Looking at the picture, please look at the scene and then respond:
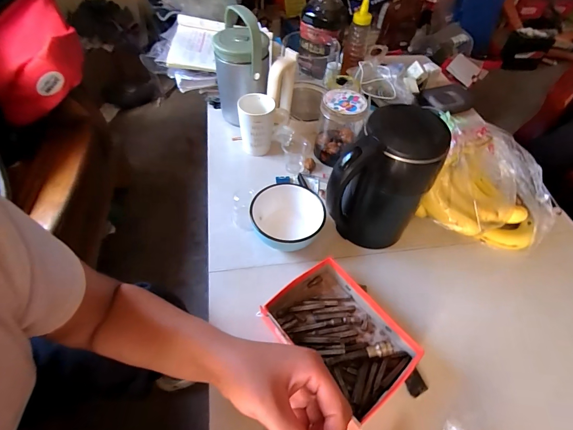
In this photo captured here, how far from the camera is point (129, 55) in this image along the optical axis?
1.505 meters

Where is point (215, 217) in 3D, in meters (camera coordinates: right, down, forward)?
(-0.146, 0.005, 0.633)

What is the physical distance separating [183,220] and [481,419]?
1010 mm

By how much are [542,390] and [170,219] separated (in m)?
1.098

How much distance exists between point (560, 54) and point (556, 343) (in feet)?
7.664

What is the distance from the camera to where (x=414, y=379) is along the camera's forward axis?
469 millimetres

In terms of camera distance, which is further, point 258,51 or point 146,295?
point 258,51

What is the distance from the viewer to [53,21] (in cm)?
81.7

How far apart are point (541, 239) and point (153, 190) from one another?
1194 millimetres

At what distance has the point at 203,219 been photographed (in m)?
1.156

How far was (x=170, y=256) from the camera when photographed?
1.089 meters

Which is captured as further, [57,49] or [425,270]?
[57,49]

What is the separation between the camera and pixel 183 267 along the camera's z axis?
1065 mm

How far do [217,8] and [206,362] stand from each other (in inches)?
61.18

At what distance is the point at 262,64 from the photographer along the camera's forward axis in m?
0.717

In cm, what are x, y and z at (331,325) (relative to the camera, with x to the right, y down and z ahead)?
(7.3, 18.0, 50.5)

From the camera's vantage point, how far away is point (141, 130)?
5.011 feet

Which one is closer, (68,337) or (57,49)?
(68,337)

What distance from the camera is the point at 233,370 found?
0.253 metres

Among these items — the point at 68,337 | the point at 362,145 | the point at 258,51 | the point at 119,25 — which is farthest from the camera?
the point at 119,25

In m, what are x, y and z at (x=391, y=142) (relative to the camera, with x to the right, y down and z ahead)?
(0.151, -0.105, 0.448)

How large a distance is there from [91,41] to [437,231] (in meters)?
1.486

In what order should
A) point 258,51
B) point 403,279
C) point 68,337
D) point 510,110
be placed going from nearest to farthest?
point 68,337, point 403,279, point 258,51, point 510,110
